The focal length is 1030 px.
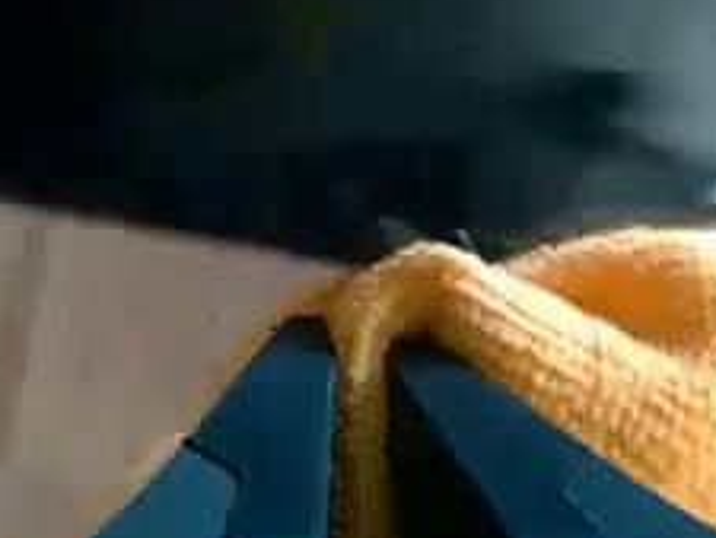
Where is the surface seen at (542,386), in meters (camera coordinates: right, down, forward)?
(0.016, 0.010, 0.094)

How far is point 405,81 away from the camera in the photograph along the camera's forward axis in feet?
0.857

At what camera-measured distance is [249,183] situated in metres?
0.252

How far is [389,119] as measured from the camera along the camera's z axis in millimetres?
260

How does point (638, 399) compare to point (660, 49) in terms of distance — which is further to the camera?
point (660, 49)

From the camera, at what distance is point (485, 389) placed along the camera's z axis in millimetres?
88

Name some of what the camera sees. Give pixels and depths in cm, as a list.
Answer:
- cloth (380, 326): 9.5 cm

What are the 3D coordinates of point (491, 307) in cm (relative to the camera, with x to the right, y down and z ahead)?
(1.2, 0.3, 9.5)

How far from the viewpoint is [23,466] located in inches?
9.41

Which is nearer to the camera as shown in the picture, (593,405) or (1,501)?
(593,405)

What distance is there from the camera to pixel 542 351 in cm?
9.5

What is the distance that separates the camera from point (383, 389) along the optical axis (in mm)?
92

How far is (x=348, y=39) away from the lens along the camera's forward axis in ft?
0.847

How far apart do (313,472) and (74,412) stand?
0.599ft

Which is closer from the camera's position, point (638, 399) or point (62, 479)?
point (638, 399)

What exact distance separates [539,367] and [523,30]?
0.190 metres
